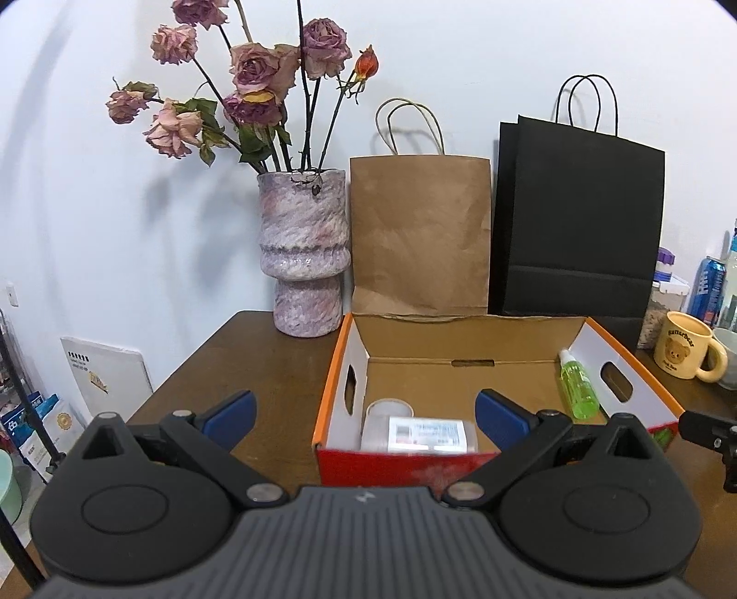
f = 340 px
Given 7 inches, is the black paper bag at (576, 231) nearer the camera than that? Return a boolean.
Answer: False
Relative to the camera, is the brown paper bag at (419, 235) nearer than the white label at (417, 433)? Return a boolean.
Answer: False
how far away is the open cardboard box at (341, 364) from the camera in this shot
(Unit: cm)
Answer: 31.8 centimeters.
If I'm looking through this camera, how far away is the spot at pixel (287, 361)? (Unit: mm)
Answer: 447 millimeters.
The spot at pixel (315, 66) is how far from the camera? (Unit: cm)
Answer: 30.2 centimeters.
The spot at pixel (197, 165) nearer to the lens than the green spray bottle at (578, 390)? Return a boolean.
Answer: False
